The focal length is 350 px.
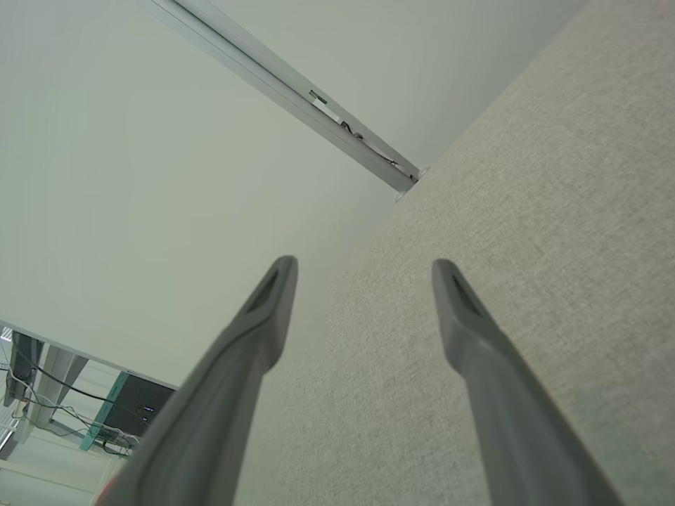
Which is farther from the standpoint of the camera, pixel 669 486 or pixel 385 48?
pixel 385 48

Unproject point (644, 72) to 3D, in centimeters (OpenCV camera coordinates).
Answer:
(18.6, -11.0, 18.5)

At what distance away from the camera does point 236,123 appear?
2.142 ft

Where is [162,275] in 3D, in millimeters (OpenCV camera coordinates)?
(-430, 54, 885)

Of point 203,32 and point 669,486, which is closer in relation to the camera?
point 669,486

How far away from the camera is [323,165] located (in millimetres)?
695

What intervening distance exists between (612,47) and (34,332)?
137.9cm

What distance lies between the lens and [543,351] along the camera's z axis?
0.157 metres

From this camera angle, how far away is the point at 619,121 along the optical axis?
183mm

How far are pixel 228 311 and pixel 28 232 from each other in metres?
0.473

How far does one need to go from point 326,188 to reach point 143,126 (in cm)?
35.6

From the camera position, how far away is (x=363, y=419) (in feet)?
0.804

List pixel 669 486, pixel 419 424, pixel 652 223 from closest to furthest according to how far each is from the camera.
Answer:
pixel 669 486
pixel 652 223
pixel 419 424

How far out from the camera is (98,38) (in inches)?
22.72

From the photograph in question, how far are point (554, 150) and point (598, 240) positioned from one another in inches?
3.38

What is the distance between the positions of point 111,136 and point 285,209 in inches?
13.70

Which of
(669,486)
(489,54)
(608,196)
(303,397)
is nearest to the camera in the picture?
(669,486)

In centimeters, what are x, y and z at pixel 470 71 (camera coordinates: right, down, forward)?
(22.9, -31.4, 56.7)

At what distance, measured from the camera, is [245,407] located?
0.239 ft

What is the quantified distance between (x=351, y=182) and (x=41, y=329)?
0.988m

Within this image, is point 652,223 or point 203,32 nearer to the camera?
point 652,223

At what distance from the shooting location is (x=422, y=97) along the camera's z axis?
60.2cm

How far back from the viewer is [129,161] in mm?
705
